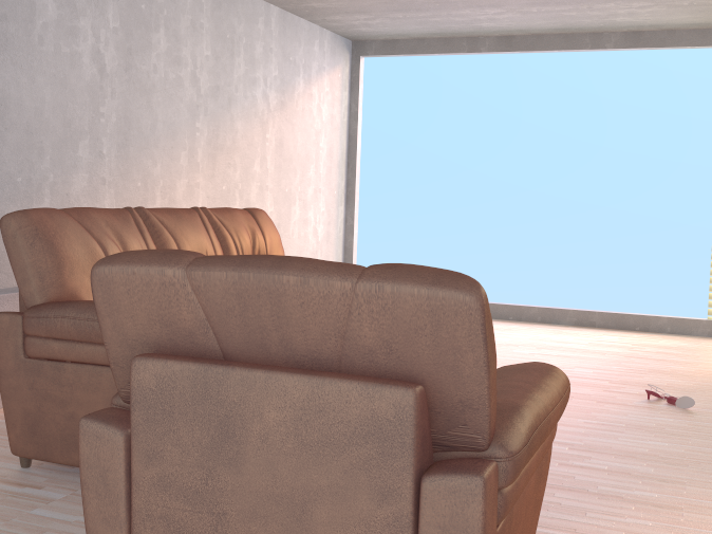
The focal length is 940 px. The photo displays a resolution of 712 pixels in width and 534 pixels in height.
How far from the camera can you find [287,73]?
24.3 ft

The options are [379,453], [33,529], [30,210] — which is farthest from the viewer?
[30,210]

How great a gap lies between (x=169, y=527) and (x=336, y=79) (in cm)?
680

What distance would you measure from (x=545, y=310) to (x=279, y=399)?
21.7 feet

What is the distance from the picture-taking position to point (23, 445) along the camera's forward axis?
337cm

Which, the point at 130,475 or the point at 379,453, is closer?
the point at 379,453

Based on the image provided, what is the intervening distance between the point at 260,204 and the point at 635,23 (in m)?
3.28

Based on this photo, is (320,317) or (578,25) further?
(578,25)

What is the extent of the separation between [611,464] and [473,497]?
2.33 meters

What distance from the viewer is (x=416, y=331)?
173cm

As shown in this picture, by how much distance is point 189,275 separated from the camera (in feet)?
6.10

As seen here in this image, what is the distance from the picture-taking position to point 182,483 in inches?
74.9

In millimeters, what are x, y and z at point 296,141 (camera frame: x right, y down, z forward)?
(-489, -1028, 7631)

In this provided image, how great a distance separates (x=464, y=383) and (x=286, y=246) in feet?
19.3

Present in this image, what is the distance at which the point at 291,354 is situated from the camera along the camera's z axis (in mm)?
1861

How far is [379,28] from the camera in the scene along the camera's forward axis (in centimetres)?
794

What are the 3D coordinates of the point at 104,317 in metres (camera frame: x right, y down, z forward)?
(-0.54, 0.11, 1.98)

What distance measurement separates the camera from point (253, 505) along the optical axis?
185cm

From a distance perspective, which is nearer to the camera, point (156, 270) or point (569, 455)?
point (156, 270)

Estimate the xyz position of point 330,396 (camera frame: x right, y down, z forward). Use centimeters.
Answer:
(-5, 24, 177)

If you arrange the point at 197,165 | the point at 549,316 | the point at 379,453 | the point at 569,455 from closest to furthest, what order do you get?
the point at 379,453
the point at 569,455
the point at 197,165
the point at 549,316

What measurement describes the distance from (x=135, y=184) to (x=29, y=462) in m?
2.43

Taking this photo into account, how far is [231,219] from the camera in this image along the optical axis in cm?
469
